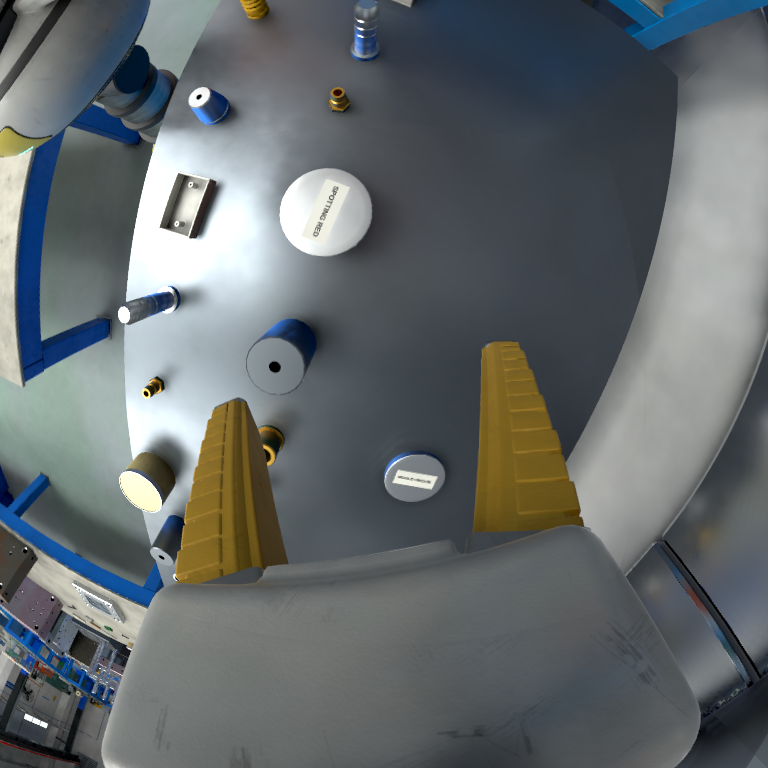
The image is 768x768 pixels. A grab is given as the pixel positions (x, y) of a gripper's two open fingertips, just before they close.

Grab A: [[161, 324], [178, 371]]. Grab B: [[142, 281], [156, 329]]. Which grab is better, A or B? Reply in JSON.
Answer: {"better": "B", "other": "misses"}

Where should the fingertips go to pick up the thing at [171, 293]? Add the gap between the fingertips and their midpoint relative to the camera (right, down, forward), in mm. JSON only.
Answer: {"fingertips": [[141, 276], [151, 336]], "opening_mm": 56, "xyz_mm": [-215, -70, 240]}

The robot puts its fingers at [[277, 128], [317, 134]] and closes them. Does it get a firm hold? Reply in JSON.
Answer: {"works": false, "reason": "misses"}

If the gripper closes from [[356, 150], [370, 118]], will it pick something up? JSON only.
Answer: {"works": false, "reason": "misses"}

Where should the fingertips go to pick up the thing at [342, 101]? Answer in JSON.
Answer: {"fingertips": [[331, 119], [346, 89]]}

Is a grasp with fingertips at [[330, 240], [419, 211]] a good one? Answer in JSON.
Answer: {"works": false, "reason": "finger_hits_object"}

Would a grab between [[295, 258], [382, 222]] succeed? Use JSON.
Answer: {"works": true}

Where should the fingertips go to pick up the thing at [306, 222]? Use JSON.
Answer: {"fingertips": [[289, 249], [369, 183]]}

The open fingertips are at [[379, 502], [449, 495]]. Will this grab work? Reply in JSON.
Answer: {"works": false, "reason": "slips"}

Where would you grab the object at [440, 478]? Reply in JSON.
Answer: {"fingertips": [[377, 483], [450, 466]]}

